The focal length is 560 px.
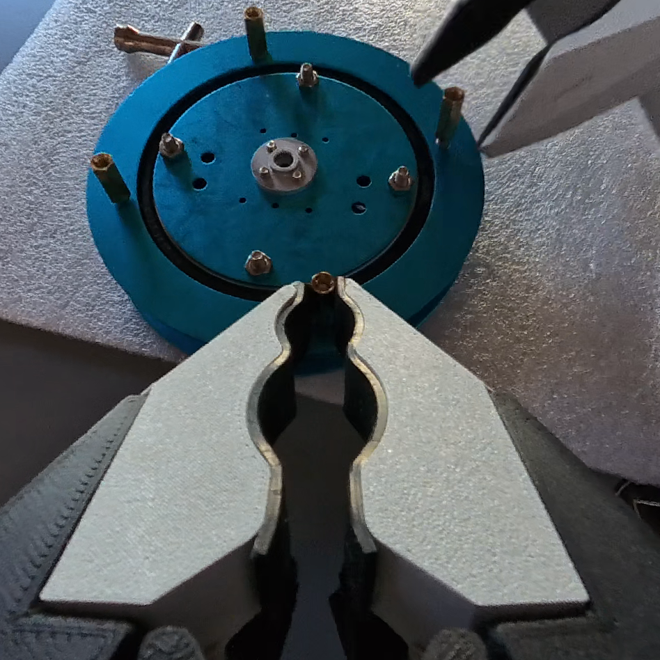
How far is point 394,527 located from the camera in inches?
2.86

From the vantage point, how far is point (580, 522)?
0.073 metres

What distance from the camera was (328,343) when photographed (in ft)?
0.502

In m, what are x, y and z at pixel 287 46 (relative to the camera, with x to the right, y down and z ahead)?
(-0.015, -0.097, 0.194)

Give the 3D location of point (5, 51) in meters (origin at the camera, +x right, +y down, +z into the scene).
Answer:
(-0.143, -0.123, 0.249)

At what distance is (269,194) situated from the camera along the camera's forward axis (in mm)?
170

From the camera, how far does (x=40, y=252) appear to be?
7.73 inches

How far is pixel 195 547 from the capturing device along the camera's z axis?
7.0 centimetres

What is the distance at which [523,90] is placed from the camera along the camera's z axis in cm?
14.0

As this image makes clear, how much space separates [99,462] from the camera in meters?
0.083

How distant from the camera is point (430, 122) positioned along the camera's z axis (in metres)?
0.182
